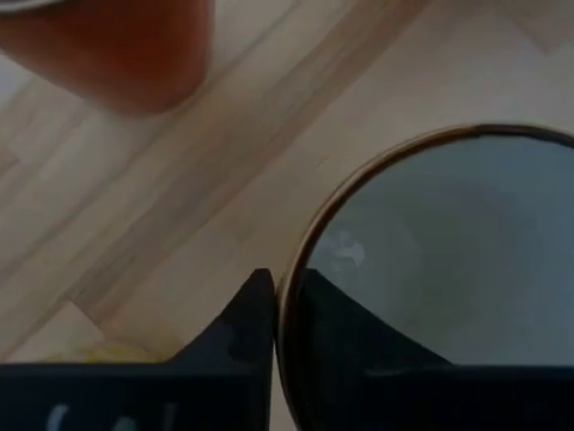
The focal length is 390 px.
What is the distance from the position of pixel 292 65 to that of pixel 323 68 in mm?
16

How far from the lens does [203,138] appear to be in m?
0.20

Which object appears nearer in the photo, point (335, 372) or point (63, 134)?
point (335, 372)

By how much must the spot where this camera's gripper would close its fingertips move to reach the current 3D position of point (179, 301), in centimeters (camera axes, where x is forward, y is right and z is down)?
(8.2, -5.5, 2.3)

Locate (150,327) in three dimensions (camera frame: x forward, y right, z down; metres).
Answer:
(0.190, -0.070, 0.057)

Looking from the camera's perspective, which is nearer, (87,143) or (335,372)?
(335,372)

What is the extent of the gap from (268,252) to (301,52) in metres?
0.10

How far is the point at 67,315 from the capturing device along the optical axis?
186 mm

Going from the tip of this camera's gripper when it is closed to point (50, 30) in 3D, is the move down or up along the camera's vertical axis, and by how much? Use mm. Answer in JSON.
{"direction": "up", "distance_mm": 64}

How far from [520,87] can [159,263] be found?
20.9 centimetres

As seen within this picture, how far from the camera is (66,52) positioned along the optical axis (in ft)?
0.33

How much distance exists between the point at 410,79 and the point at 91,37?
161mm

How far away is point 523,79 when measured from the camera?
0.21 meters

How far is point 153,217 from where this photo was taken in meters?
0.19

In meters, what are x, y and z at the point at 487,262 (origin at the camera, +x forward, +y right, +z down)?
(0.125, 0.061, 0.015)

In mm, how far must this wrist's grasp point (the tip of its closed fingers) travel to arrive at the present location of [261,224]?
90

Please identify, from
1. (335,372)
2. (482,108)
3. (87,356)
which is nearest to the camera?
(335,372)

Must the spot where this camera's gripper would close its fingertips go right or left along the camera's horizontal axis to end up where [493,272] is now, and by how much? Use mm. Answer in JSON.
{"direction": "right", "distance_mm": 63}

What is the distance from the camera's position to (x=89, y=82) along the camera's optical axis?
128mm

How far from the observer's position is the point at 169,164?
0.19 meters

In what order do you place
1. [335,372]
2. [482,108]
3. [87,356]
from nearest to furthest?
[335,372] < [87,356] < [482,108]

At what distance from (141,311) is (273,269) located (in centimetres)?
7.0

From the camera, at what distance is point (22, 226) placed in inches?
7.26

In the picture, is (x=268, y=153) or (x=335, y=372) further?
(x=268, y=153)

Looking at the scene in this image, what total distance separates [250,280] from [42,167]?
0.503 feet

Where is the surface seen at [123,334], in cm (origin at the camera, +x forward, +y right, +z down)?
(18.9, -8.3, 6.0)

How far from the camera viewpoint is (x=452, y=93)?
20.9 cm
